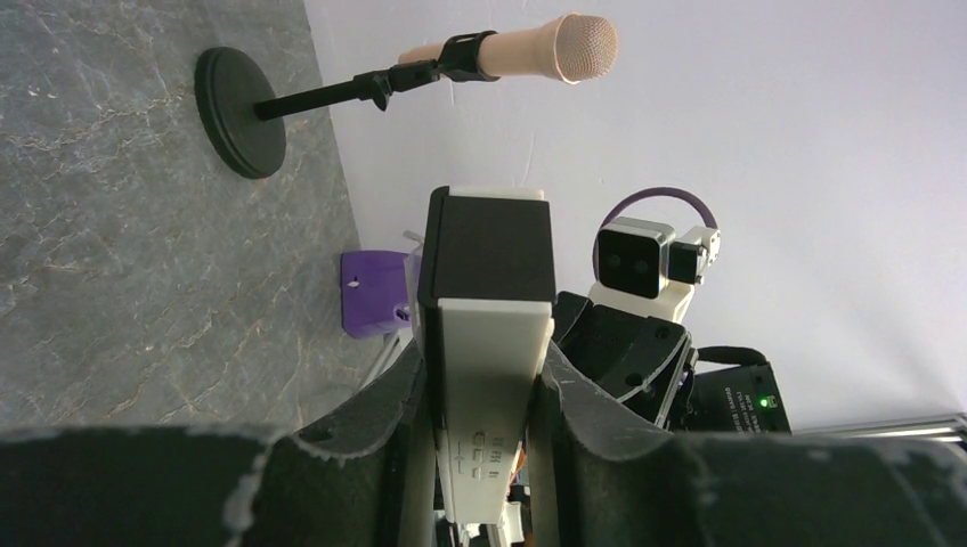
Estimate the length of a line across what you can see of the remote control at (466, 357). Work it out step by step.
Physical span ~ 2.3 cm
Opposite edges: (425, 355), (542, 363)
Span in pixels = sqrt((542 - 425)**2 + (363 - 355)**2) = 117 px
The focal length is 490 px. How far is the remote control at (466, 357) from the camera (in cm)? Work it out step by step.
Depth = focal length * physical span / span in pixels = 490 * 2.3 / 117 = 9.6 cm
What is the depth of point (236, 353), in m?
0.40
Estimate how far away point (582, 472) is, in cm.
5.9
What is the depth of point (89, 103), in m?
0.29
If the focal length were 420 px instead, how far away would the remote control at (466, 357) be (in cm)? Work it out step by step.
Depth = focal length * physical span / span in pixels = 420 * 2.3 / 117 = 8.3 cm
